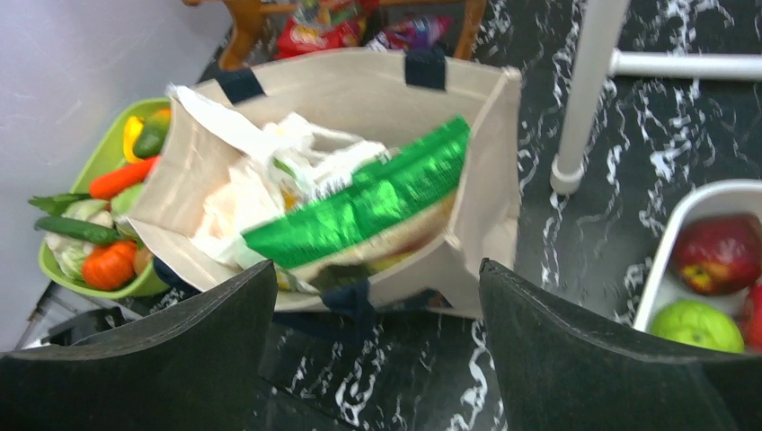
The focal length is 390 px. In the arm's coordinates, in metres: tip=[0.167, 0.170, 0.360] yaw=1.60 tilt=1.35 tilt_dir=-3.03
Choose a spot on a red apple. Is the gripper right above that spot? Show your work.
Red apple: pixel (718, 253)
Spot straight below the gripper: (477, 362)
Error right in the image ≈ 0.233 m
Error up in the image ≈ 0.075 m
Image right, in the arm's axes = (cos(yaw), sin(yaw)) = (cos(1.60), sin(1.60)) = (-0.029, 1.000)
Image up, in the arm's axes = (-sin(yaw), cos(yaw)) = (-1.000, -0.029)
Move = error right * image right + error up * image up = 0.233 * (-0.029, 1.000) + 0.075 * (-1.000, -0.029) = (-0.082, 0.231) m
Target = tip + move = (0.167, 0.170) + (-0.082, 0.231) = (0.085, 0.401) m
Distance to move = sqrt((-0.082)^2 + 0.231^2) = 0.245 m
Lined up (within 0.02 m)? 0.245 >= 0.02, so no
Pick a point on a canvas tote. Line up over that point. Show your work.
Canvas tote: pixel (359, 85)
Spot straight below the gripper: (477, 362)
Error right in the image ≈ -0.055 m
Error up in the image ≈ 0.221 m
Image right, in the arm's axes = (cos(yaw), sin(yaw)) = (cos(1.60), sin(1.60)) = (-0.029, 1.000)
Image up, in the arm's axes = (-sin(yaw), cos(yaw)) = (-1.000, -0.029)
Move = error right * image right + error up * image up = -0.055 * (-0.029, 1.000) + 0.221 * (-1.000, -0.029) = (-0.219, -0.061) m
Target = tip + move = (0.167, 0.170) + (-0.219, -0.061) = (-0.052, 0.109) m
Distance to move = sqrt((-0.219)^2 + (-0.061)^2) = 0.227 m
Lined up before the move (within 0.02 m)? 0.227 >= 0.02, so no
